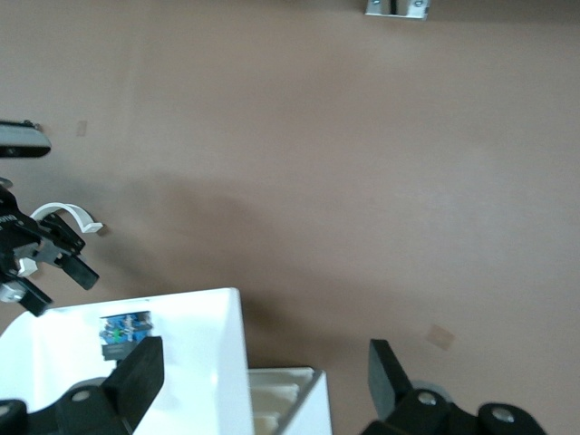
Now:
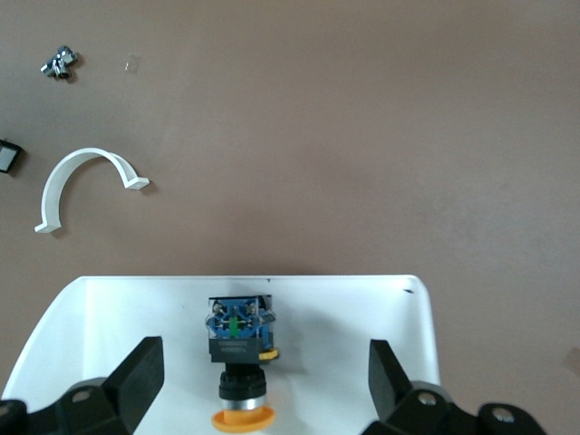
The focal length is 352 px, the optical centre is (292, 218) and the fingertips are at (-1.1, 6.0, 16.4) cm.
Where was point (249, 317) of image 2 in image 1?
[125, 327]
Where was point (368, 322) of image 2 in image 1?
[212, 322]
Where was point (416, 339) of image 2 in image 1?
[228, 330]
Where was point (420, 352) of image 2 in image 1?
[230, 340]
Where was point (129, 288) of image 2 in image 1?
[58, 318]
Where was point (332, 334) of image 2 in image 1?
[189, 334]
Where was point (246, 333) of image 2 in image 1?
[124, 338]
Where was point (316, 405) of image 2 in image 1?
[182, 384]
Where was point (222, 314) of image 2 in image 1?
[110, 328]
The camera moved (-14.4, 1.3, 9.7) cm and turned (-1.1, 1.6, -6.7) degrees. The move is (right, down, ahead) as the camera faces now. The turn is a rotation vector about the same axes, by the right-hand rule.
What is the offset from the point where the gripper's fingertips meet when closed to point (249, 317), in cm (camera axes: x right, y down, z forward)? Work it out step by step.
In image 1: (125, 327)
Lens distortion: small
Corrected for the turn = (125, 327) rotated by (1.1, -1.6, 6.7) degrees = (102, 300)
Disparity in x = 102 - 249 = -147 px
Pixels from centre = 102 - 292 = -190 px
Depth = (focal length * move right - pixels from centre * move ahead) / disparity = (352 * (-14.4) - (-190) * 9.7) / (-147) = (-5068.8 - (-1843)) / (-147) = -3225.8 / (-147) = 21.9 cm
Right of the camera = (x - centre x) * depth / focal length = (249 - 292) * 21.9 / 352 = -2.7 cm
Down from the camera = (y - centre y) * depth / focal length = (317 - 218) * 21.9 / 352 = 6.2 cm
From the fingertips = (right, down, depth) - fingertips = (-2.7, 6.2, 21.9) - (-1.1, 6.0, 16.4) = (-1.6, 0.2, 5.5) cm
Between the fingers? no
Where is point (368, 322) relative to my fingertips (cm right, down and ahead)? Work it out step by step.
In image 1: (212, 322)
Lens distortion: small
Corrected for the turn = (212, 322) rotated by (1.1, -1.6, 6.7) degrees = (191, 305)
Disparity in x = 191 - 368 = -177 px
Pixels from centre = 191 - 292 = -101 px
Depth = (focal length * move right - pixels from centre * move ahead) / disparity = (352 * (-14.4) - (-101) * 9.7) / (-177) = (-5068.8 - (-979.7)) / (-177) = -4089.1 / (-177) = 23.1 cm
Right of the camera = (x - centre x) * depth / focal length = (368 - 292) * 23.1 / 352 = 5.0 cm
Down from the camera = (y - centre y) * depth / focal length = (322 - 218) * 23.1 / 352 = 6.8 cm
From the fingertips = (right, down, depth) - fingertips = (5.0, 6.8, 23.1) - (-1.1, 6.0, 16.4) = (6.1, 0.8, 6.7) cm
Between the fingers? no
